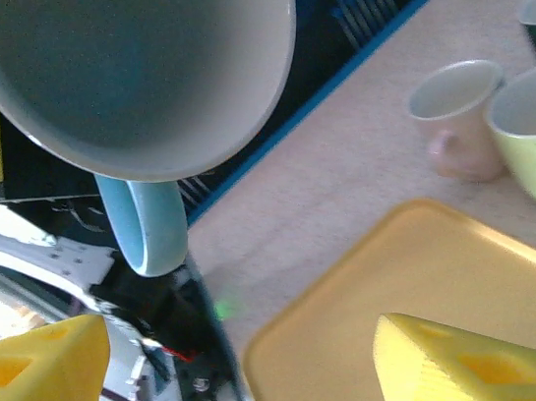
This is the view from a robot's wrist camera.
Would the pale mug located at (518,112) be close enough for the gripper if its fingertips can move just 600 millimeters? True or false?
true
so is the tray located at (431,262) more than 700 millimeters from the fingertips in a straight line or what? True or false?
false
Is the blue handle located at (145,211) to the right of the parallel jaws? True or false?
false
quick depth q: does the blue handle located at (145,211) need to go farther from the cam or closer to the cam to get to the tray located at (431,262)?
farther
